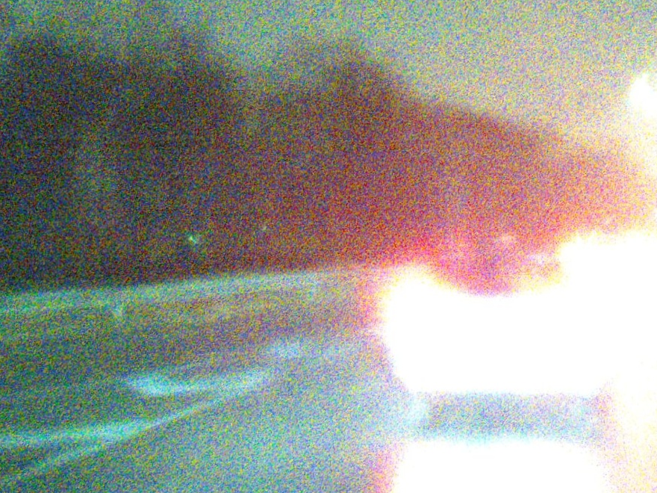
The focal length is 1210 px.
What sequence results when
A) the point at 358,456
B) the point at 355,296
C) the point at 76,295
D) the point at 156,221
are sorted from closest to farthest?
the point at 358,456, the point at 76,295, the point at 355,296, the point at 156,221

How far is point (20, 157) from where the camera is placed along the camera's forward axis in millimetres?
48317

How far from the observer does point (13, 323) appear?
797 inches

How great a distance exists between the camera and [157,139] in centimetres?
5532

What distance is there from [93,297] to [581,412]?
13.9 meters

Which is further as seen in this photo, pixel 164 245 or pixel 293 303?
pixel 164 245

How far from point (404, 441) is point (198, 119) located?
45318mm

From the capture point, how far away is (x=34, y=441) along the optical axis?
32.0 ft

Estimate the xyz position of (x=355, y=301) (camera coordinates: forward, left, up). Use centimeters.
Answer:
(3041, -70, -131)

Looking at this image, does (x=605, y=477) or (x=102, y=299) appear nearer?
(x=605, y=477)

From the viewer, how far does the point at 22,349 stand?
62.1 ft

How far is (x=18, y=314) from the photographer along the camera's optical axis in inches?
794

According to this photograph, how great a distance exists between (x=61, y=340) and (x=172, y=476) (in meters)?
12.2

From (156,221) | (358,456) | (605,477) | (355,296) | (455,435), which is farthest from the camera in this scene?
(156,221)

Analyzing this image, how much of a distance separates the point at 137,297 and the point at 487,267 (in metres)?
14.1

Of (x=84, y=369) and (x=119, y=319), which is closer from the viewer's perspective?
(x=84, y=369)

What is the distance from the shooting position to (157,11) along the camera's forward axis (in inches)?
2146

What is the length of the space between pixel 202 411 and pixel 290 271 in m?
17.8

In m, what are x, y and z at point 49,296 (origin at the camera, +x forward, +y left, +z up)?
(21.12, 4.66, -0.79)

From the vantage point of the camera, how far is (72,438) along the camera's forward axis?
32.4 feet

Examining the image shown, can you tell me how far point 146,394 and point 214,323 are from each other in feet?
41.3

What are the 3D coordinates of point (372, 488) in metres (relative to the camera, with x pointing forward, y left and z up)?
(7.52, -0.28, -1.43)

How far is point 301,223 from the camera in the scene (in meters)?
63.1
